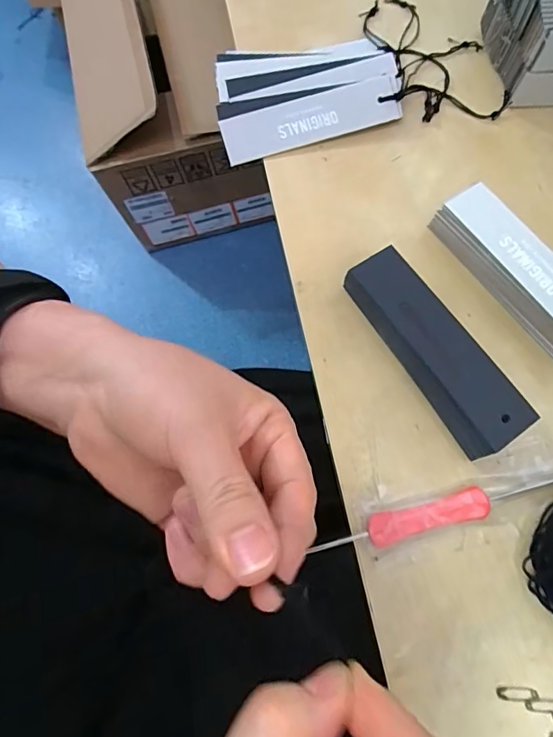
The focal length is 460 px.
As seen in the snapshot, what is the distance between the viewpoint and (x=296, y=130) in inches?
12.35

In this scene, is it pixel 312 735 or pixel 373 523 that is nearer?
pixel 312 735

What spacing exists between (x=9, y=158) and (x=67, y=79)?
11.81 inches

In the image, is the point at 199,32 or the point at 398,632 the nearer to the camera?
the point at 398,632

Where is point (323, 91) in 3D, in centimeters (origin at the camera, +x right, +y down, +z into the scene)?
(3.6, -20.3, 31.0)

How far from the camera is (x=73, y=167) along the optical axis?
131.7 centimetres

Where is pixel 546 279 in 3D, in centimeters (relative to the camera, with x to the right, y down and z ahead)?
(15.9, -5.4, 24.6)

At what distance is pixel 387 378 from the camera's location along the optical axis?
0.273m

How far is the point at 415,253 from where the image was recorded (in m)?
0.296

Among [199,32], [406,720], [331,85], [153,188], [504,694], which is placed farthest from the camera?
[199,32]

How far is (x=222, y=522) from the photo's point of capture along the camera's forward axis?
0.167 metres

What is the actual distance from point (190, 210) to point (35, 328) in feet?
2.844

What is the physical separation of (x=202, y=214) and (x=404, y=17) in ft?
2.493

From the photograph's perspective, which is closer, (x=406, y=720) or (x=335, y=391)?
(x=406, y=720)

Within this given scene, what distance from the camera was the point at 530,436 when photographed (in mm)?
254

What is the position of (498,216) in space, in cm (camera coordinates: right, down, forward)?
(13.8, -9.5, 25.9)

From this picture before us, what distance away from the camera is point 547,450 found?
0.251 m

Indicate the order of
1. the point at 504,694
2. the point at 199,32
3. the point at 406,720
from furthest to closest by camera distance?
the point at 199,32, the point at 504,694, the point at 406,720

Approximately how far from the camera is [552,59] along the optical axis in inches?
10.69

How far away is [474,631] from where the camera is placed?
234 mm

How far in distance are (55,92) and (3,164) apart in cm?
29.5

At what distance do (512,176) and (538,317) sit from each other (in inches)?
4.88

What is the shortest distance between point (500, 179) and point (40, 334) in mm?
305
